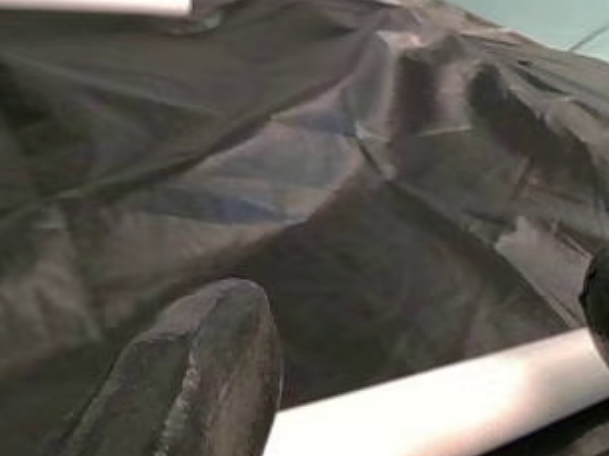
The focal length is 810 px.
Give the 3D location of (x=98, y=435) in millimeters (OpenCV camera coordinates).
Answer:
(-17, 17, 69)

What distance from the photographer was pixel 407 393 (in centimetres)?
22.8

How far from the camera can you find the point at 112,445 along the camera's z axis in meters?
0.068

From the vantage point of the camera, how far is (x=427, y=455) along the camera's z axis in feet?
0.717

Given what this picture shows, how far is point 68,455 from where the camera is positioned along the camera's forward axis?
0.223ft

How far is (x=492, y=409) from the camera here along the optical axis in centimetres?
23.5

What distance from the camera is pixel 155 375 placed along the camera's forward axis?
0.246ft

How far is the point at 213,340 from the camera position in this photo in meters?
0.083

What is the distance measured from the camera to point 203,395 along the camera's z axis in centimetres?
7.4

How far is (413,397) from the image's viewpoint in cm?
22.6
